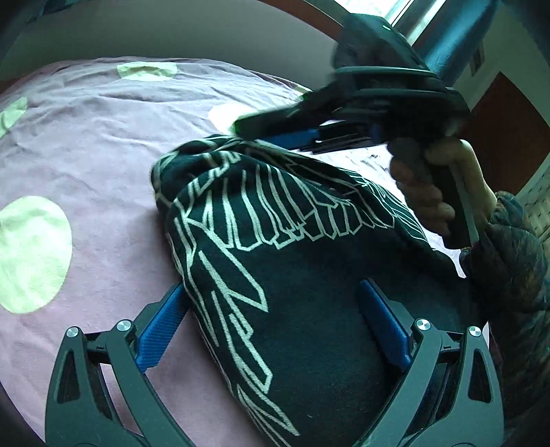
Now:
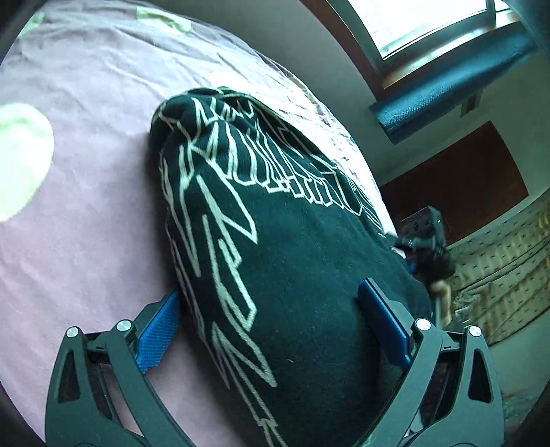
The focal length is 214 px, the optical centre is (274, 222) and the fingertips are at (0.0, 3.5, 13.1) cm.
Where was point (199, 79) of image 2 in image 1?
[198, 121]
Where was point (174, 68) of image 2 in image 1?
[170, 118]
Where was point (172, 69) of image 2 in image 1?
[167, 121]
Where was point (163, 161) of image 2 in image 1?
[168, 234]
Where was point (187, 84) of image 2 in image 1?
[185, 132]
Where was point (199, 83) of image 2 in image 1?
[199, 125]
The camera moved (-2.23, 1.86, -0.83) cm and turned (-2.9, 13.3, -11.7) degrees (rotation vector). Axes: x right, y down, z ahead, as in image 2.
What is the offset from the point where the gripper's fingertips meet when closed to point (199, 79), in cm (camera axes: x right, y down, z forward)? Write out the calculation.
Same point in image 1: (198, 121)
Lens distortion: too large to triangulate
Estimated depth ≈ 19.5 cm
Right of the camera ≈ -8.6 cm
Down from the camera ≈ -16.5 cm
From the fingertips = (right, down, depth) - fingertips = (-8.6, -16.5, 19.5) - (0.0, 3.5, 13.1) = (-8.6, -20.0, 6.4) cm
If I closed now, would that point be between the fingertips? no
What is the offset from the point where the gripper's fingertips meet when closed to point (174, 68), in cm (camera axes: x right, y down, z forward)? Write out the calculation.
Same point in image 1: (170, 118)
Lens distortion: too large to triangulate
Estimated depth ≈ 17.1 cm
Right of the camera ≈ -11.0 cm
Down from the camera ≈ -17.0 cm
From the fingertips = (right, down, depth) - fingertips = (-11.0, -17.0, 17.1) - (0.0, 3.5, 13.1) = (-11.0, -20.5, 4.0) cm
If I closed now, would that point be between the fingertips? no
